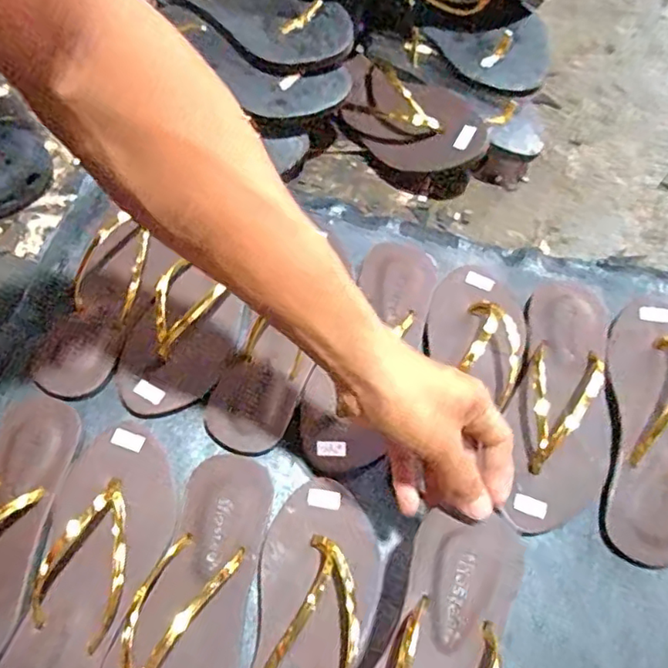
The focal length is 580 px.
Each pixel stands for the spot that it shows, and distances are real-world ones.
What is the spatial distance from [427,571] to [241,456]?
17.7cm

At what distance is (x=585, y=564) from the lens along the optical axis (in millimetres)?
474

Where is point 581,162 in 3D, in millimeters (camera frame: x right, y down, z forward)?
(272, -188, 671)

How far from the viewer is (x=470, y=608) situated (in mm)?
369

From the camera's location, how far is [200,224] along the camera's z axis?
314 millimetres

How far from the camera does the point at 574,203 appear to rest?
65.0cm

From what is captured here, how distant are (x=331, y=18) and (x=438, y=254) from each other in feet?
0.839

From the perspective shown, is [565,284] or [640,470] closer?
[640,470]

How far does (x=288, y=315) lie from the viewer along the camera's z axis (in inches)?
13.44

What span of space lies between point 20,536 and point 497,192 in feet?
1.847

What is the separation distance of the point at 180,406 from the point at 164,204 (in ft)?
0.751

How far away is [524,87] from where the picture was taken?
63.1 cm

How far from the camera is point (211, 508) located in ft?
1.471

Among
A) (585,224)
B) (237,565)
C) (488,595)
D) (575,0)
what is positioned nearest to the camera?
(488,595)

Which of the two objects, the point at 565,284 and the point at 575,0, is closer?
the point at 565,284

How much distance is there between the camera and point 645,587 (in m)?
0.470

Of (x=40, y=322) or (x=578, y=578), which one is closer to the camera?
(x=578, y=578)

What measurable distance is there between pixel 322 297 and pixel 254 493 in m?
0.203

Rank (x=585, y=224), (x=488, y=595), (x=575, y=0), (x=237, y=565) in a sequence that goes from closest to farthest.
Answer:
1. (x=488, y=595)
2. (x=237, y=565)
3. (x=585, y=224)
4. (x=575, y=0)

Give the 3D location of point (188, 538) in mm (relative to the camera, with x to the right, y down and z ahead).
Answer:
(-114, 160, 438)

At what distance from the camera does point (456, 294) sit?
568mm

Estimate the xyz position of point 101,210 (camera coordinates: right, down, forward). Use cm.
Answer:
(-23.7, -12.5, 58.3)

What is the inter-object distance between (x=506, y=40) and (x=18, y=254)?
0.548 meters
